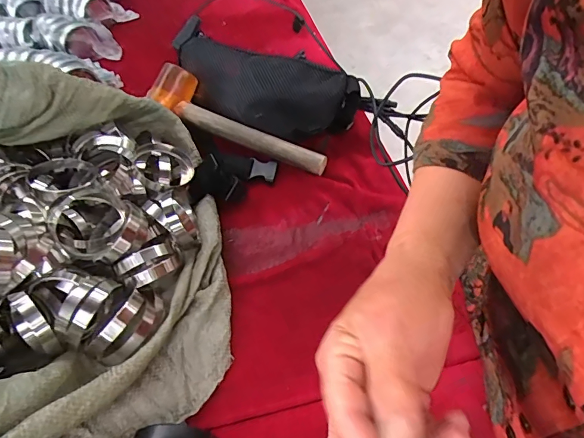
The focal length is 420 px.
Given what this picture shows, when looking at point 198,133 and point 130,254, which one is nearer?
point 130,254

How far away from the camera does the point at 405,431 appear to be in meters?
0.19

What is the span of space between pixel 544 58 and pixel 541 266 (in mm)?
97

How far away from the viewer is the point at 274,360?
16.88 inches

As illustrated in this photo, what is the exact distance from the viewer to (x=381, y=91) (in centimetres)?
224.0

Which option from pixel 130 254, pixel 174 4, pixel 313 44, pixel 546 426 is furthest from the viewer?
pixel 174 4

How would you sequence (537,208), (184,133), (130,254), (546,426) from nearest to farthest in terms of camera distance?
1. (537,208)
2. (546,426)
3. (130,254)
4. (184,133)

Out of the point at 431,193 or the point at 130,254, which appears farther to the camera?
the point at 130,254

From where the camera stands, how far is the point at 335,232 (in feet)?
1.71

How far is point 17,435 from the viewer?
0.942 ft

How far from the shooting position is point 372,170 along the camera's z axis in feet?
1.90

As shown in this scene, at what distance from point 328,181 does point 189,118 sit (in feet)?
0.72

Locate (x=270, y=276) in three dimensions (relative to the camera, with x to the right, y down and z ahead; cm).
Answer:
(-2.4, 6.5, 48.2)

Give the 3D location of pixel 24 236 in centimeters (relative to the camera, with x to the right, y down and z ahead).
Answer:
(-24.9, 1.7, 39.9)

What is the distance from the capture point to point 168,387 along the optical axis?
40.5 centimetres

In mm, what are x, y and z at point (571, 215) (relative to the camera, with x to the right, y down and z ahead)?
(120, -2, 177)

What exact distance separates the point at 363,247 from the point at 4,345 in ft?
1.24

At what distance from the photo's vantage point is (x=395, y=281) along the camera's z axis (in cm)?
23.9

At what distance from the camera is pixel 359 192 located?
554 millimetres

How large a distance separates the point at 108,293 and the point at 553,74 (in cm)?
38.6

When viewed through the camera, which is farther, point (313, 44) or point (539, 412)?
point (313, 44)

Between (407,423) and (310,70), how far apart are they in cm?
50.7

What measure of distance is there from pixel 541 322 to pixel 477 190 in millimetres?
100
